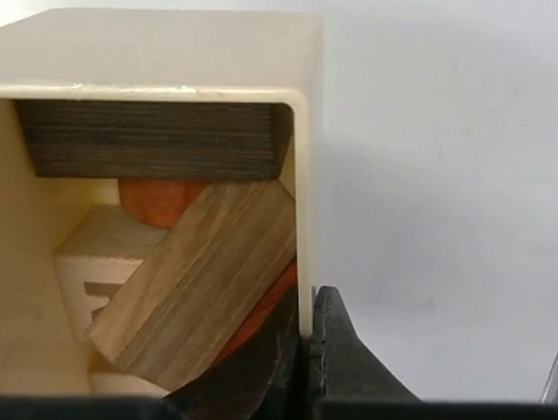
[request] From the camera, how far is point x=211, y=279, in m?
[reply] 0.147 meters
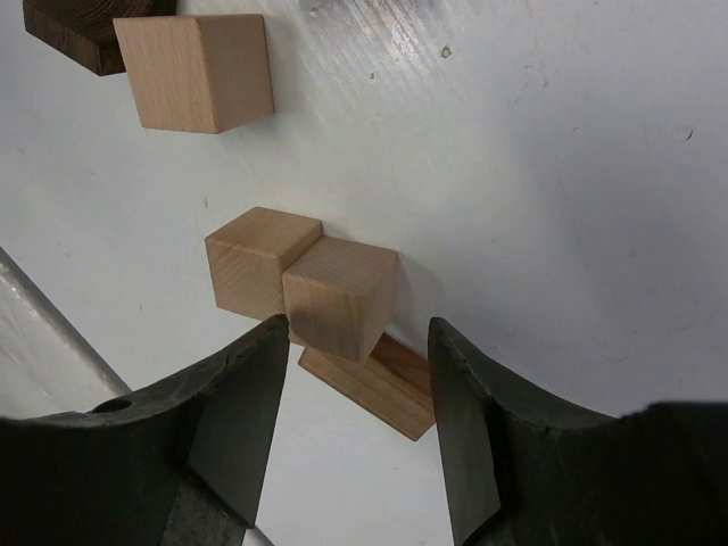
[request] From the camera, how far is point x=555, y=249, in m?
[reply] 0.135 meters
